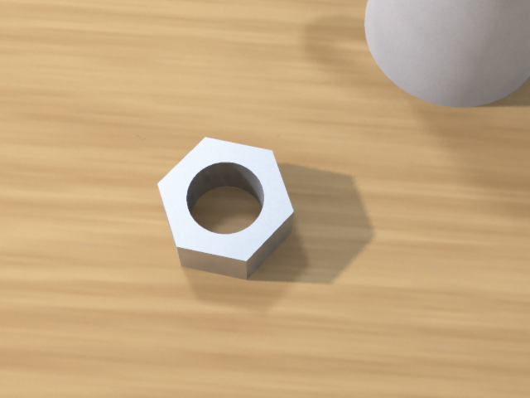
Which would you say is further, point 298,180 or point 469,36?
point 298,180

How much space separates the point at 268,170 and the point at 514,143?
0.091m

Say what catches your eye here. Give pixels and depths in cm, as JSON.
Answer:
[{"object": "nut", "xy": [226, 172], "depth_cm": 32.2}]

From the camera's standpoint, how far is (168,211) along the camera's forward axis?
0.308 metres

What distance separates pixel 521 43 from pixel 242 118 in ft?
0.321

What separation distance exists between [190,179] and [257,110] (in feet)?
0.150

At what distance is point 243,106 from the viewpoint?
345 mm

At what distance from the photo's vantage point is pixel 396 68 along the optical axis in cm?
34.0

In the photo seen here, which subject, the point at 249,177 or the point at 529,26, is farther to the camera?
the point at 249,177

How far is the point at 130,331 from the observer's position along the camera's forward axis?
315 millimetres

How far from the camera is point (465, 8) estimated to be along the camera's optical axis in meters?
0.290

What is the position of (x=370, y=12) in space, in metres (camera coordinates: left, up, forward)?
(-0.037, 0.065, 0.341)

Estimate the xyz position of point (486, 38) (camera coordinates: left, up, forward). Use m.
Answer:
(-0.069, 0.050, 0.302)

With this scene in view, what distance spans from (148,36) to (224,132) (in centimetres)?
4.8

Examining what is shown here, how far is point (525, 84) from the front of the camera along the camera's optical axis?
1.146ft

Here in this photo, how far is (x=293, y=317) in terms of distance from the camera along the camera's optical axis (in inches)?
12.48

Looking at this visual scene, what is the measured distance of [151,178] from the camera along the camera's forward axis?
0.334 m
